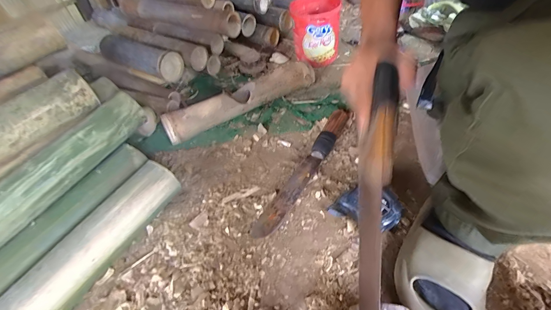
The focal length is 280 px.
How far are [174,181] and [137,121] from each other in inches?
5.57

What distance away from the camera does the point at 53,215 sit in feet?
1.473

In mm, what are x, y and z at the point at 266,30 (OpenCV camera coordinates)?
(-30, -409, 927)

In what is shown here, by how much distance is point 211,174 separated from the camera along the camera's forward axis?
598 mm

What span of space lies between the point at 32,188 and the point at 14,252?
0.309ft

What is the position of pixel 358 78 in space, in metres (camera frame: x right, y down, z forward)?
(0.098, -0.091, 0.334)

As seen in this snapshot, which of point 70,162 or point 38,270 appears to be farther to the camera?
point 70,162

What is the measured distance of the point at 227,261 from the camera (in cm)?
45.9

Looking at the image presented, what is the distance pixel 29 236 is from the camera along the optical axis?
42.7 centimetres

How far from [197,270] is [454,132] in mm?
408

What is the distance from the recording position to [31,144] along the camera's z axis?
0.441 m

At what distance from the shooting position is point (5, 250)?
0.408 meters

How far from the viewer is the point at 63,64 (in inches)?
37.23

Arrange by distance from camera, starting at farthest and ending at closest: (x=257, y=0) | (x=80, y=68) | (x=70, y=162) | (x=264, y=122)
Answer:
(x=80, y=68) → (x=257, y=0) → (x=264, y=122) → (x=70, y=162)

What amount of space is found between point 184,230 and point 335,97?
0.468 meters

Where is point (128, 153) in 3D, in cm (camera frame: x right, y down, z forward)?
(-27.6, -0.3, 53.1)

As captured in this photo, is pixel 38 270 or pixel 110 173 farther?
pixel 110 173

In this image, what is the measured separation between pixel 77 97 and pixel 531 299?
732mm

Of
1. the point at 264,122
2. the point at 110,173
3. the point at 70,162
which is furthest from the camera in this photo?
the point at 264,122

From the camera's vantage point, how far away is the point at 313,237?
474 millimetres

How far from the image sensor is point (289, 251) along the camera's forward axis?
1.518 feet

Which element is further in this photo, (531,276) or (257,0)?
(257,0)

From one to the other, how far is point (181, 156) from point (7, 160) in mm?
281
